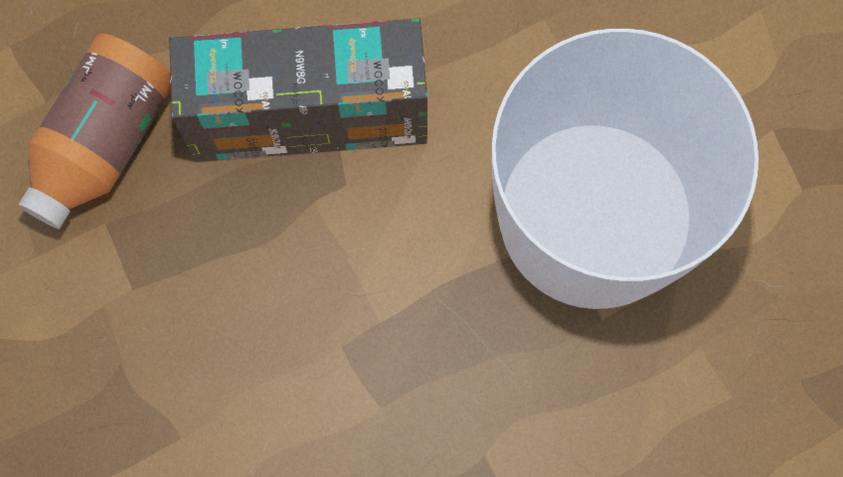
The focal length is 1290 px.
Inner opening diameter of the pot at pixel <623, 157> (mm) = 147
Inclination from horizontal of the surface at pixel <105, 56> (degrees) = 15
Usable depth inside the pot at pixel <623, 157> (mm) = 129
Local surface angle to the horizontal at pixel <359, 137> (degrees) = 90
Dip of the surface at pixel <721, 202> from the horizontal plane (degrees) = 85
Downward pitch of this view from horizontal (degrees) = 75
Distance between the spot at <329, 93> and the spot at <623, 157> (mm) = 210
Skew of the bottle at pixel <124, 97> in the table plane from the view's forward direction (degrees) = 28
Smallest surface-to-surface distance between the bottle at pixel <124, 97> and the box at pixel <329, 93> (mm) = 7
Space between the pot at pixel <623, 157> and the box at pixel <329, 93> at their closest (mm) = 50
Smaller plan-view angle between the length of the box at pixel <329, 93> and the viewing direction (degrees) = 85
